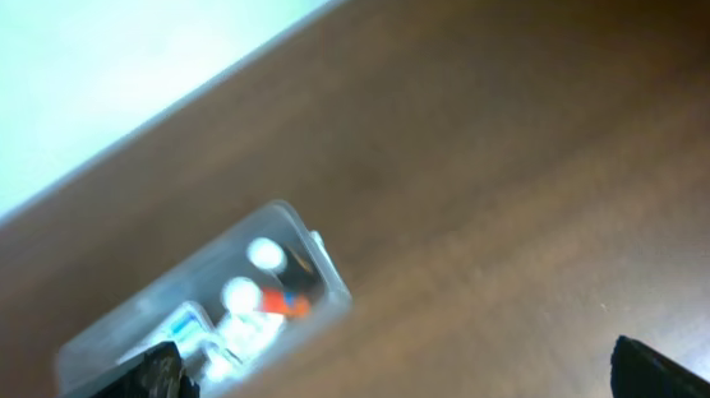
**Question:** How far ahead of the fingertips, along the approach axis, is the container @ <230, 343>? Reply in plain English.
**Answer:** To be level with the container @ <230, 343>, the gripper must still advance 30.3 centimeters.

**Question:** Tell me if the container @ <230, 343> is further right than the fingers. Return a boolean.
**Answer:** false

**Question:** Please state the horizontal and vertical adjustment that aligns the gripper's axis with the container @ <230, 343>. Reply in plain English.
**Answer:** Aligning the claw with the container @ <230, 343> in the gripper's frame takes 17.9 centimeters left and 26.7 centimeters down.

